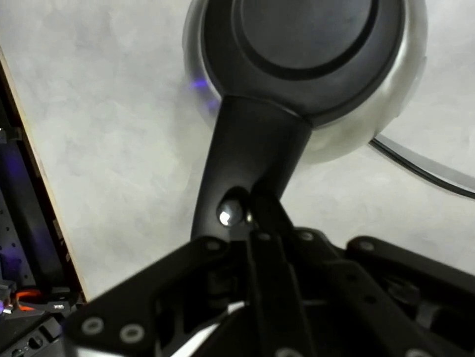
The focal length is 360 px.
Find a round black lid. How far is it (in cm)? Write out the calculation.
Pixel: (302, 53)
Endpoints: (205, 63), (392, 63)
Apparent size = 392 − 205 = 187 px
Real size ≈ 8.0 cm
Depth = focal length × real size / apparent size = 360 × 8.0 / 187 = 15.4 cm
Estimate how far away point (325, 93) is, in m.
0.152
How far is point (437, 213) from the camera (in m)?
0.366
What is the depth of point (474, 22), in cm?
32.4
